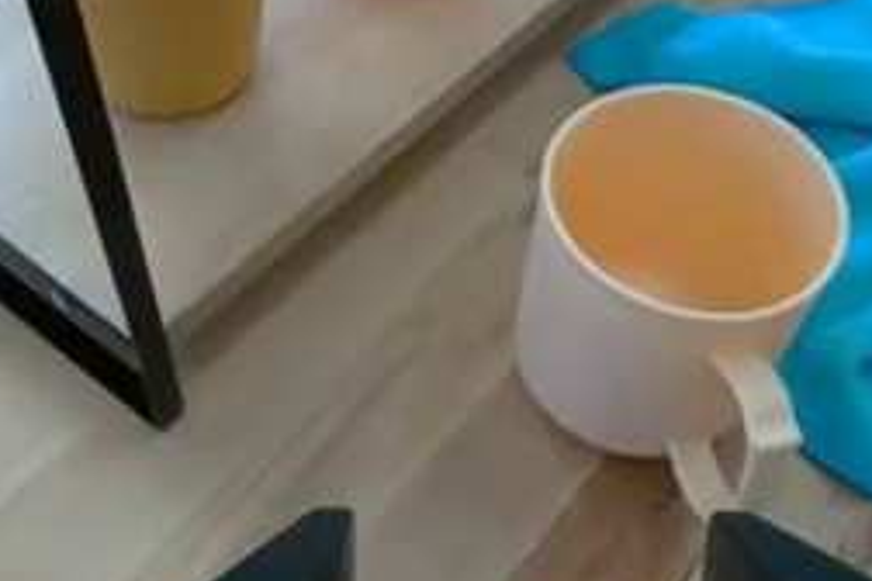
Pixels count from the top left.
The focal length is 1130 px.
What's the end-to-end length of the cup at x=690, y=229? 11.2cm
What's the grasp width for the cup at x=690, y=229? 7.7cm
